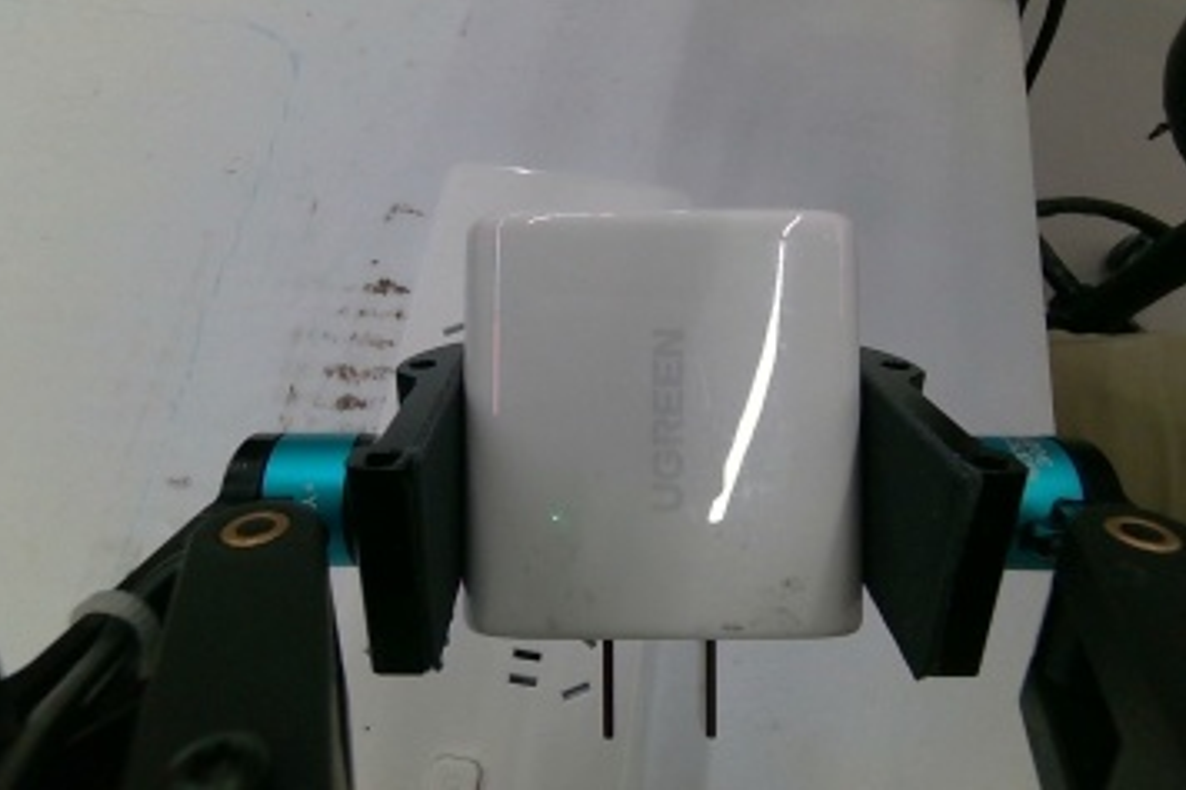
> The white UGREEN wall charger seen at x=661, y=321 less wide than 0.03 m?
nope
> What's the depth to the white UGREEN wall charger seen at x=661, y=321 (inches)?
3.5 in
